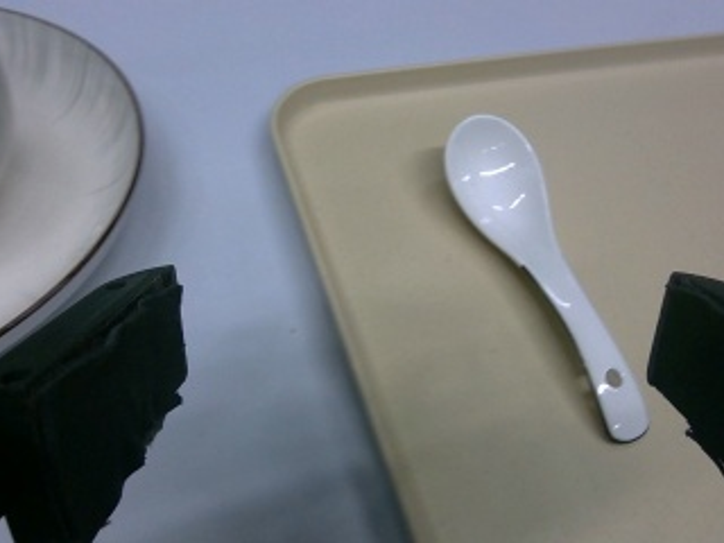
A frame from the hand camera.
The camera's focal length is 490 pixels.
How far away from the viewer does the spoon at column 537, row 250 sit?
7.6 inches
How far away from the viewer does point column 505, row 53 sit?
11.2 inches
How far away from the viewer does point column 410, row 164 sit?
8.8 inches
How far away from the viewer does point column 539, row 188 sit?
8.1 inches
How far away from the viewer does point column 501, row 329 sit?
7.2 inches
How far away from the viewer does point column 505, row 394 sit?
6.6 inches
